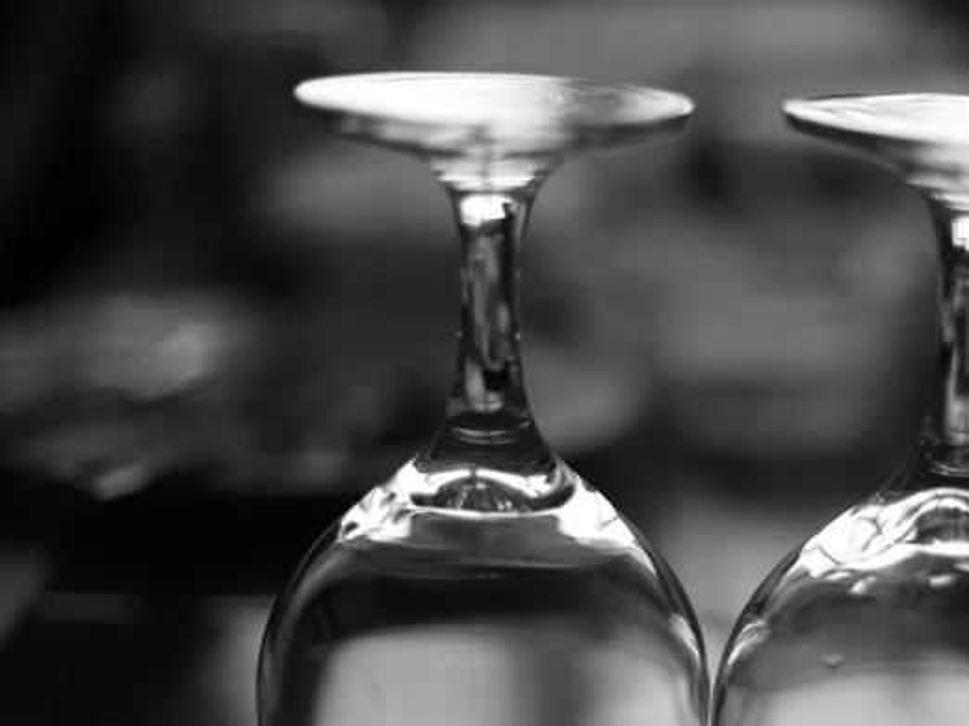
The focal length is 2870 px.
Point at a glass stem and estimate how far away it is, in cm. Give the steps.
Pixel: (489, 335)
Edges: (489, 190), (489, 461)
Span in the image = 461 - 190 = 271 px
True span: about 4.8 cm
Depth = focal length * true span / span in the image = 2870 * 4.8 / 271 = 50.8 cm
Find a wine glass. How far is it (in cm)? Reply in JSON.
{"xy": [943, 615], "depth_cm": 52.7}
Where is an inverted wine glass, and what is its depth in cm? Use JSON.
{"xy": [481, 587], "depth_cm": 52.9}
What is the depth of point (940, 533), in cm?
52.3
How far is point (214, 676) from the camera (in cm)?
63.2
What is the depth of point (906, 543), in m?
0.525
